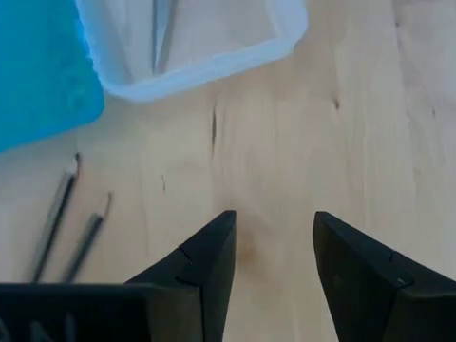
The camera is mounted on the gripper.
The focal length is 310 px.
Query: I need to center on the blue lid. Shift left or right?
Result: Left.
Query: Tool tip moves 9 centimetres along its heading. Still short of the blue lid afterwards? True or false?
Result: True.
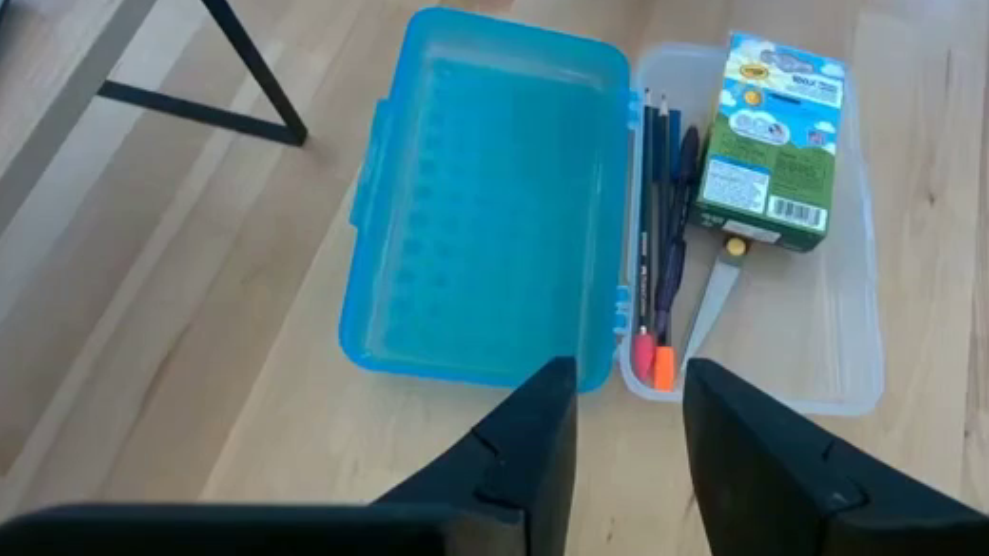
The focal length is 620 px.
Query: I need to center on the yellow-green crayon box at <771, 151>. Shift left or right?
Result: Right.
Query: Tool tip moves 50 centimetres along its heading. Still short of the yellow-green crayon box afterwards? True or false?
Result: False.
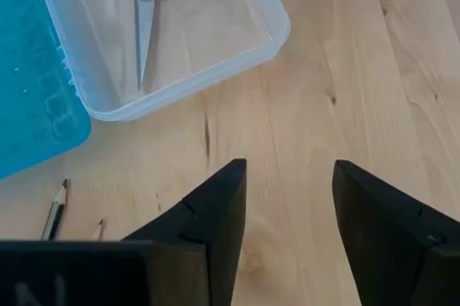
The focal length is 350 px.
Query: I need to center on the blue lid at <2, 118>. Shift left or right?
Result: Left.
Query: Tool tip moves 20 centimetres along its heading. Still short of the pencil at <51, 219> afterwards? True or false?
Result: False.
